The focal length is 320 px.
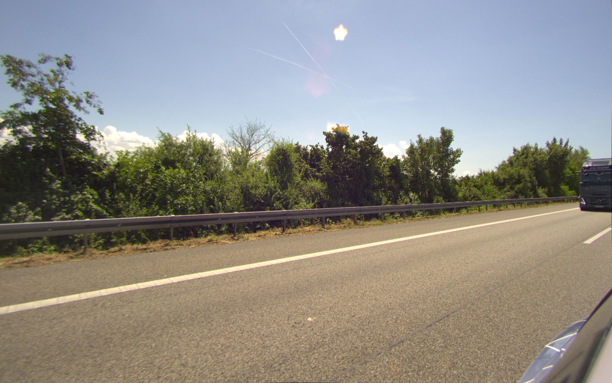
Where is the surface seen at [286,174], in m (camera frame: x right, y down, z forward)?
(-0.73, -0.60, 15.08)

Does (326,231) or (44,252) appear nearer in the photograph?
(44,252)

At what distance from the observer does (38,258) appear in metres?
6.72

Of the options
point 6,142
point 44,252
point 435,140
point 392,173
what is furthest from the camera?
point 435,140

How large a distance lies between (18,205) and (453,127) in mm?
27877

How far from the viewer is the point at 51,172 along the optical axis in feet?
31.0

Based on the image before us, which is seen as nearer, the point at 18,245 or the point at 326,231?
the point at 18,245

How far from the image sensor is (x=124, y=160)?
10650 millimetres

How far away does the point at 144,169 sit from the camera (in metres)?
11.2

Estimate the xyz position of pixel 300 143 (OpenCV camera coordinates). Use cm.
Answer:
(-8, -248, 1827)

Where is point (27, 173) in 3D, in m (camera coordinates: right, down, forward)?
(-7.70, -0.38, 8.88)

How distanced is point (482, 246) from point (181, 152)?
1074 centimetres

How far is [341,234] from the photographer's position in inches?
406

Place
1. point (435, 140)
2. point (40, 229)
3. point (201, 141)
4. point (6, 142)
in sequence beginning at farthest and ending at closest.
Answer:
1. point (435, 140)
2. point (201, 141)
3. point (6, 142)
4. point (40, 229)

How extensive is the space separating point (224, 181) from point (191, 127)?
262 centimetres

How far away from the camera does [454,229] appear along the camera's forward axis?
11.8 metres

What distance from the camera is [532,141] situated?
47675 mm

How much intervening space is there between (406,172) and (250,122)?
11722 mm

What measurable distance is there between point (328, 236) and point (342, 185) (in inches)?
331

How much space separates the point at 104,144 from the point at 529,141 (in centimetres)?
5543

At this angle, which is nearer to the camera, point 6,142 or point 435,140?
point 6,142

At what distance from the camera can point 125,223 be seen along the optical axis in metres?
7.86

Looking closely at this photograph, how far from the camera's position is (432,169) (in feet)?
79.9
